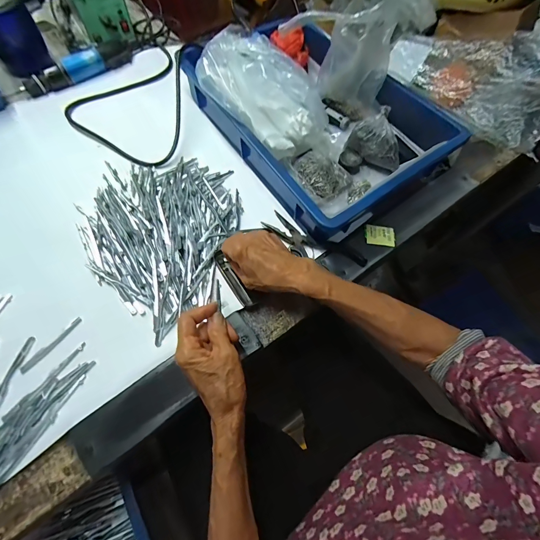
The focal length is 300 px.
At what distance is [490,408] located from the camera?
26.8cm

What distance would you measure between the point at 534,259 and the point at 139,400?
4.632 ft

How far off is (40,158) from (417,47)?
29.35 inches

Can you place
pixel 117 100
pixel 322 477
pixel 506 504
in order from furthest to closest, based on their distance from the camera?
pixel 117 100 > pixel 322 477 > pixel 506 504

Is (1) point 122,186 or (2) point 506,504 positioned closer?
(2) point 506,504

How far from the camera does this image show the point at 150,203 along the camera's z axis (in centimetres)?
43.3

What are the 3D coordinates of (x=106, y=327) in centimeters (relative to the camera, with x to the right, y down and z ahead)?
(-23.3, 8.2, 42.3)

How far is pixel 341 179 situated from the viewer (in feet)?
1.616

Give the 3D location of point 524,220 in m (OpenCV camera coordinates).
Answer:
(0.898, -0.173, 1.048)

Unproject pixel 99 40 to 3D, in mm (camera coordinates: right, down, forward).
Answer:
(-353, -477, 617)

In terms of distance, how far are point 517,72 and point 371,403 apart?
63.8 cm

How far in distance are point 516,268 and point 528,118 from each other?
89.6 centimetres

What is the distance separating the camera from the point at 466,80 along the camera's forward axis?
0.563m

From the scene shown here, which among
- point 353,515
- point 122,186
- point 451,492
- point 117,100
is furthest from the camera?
point 117,100

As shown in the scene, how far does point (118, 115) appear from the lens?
0.558m

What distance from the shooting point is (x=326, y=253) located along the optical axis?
44.3cm

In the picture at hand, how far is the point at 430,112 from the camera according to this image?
0.484 metres

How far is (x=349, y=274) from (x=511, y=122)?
16.38 inches

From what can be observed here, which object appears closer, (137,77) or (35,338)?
(35,338)

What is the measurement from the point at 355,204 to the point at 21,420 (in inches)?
17.98

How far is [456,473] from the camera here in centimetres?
24.5

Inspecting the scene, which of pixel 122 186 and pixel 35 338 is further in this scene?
pixel 122 186

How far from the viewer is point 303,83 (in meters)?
0.435
